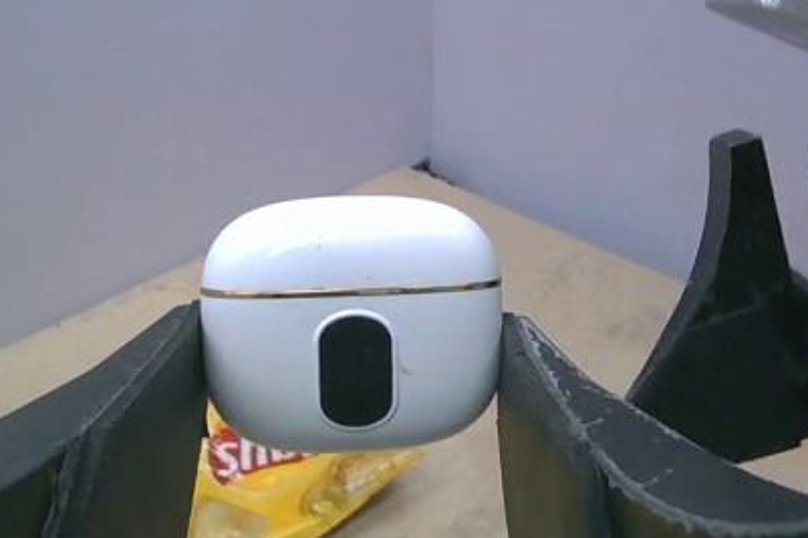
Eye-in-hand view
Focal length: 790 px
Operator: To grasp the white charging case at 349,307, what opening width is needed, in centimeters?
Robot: 5.1 centimeters
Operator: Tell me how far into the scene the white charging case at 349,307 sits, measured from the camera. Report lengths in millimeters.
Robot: 130 millimeters
